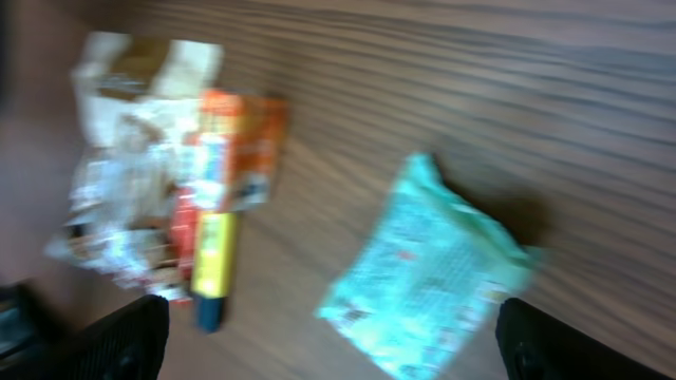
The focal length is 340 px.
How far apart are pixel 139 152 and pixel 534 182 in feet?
0.955

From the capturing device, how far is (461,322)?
169 mm

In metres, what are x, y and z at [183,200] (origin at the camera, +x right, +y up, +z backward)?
(-0.126, -0.009, -0.283)

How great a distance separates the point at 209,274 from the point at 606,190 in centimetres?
26.4

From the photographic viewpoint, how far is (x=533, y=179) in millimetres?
171

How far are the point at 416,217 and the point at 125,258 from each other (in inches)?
9.75

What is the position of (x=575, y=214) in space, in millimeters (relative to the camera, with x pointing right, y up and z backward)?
(116, -13, -164)

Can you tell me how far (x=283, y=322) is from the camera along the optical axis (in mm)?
261

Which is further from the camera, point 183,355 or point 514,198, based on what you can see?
point 183,355

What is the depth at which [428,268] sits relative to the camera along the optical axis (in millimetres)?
176

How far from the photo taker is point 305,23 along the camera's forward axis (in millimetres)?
220

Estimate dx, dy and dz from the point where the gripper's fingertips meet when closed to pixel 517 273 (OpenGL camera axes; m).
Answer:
(0.082, -0.003, -0.058)

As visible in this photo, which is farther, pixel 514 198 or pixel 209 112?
pixel 209 112

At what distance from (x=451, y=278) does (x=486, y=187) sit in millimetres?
52

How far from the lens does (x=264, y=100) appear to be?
215 mm

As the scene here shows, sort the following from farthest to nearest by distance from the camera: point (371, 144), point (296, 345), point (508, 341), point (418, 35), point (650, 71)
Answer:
point (296, 345) > point (371, 144) > point (418, 35) > point (650, 71) > point (508, 341)

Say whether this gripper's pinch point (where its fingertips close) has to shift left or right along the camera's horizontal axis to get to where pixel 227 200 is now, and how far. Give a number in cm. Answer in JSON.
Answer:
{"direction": "left", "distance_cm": 6.7}

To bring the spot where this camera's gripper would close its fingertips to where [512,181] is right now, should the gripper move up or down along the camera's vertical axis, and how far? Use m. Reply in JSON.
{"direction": "up", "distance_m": 0.039}

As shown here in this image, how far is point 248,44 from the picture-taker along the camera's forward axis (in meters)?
0.242

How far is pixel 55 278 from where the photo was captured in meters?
0.430

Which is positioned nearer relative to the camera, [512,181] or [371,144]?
[512,181]

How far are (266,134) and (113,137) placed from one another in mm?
164

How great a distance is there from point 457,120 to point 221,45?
0.593 feet

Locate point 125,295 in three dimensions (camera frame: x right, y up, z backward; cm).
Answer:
(-22.2, -11.3, -36.0)

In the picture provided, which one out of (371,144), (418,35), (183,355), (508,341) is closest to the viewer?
(508,341)

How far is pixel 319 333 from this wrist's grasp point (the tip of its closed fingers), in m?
0.166

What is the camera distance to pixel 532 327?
0.256 feet
